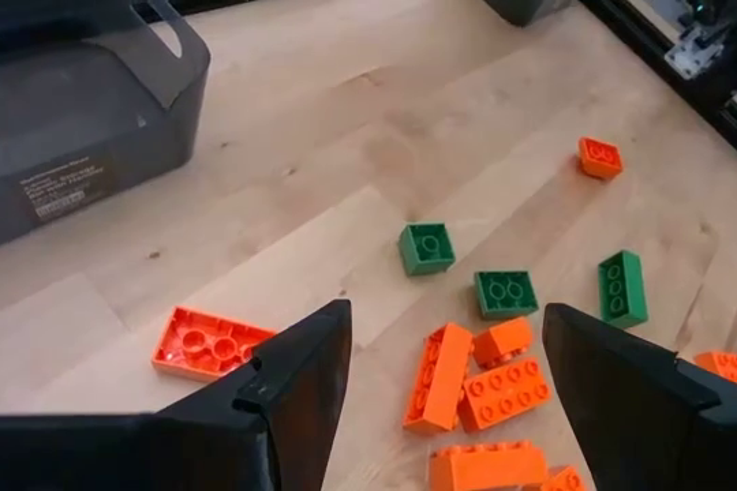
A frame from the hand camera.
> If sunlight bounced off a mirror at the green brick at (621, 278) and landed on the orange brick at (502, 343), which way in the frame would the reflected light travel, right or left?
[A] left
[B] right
A
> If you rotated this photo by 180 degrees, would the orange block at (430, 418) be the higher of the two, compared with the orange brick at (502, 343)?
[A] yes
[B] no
A
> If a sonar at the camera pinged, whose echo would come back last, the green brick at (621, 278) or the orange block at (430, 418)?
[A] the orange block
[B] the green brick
B
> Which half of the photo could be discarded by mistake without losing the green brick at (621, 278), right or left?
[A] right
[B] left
B
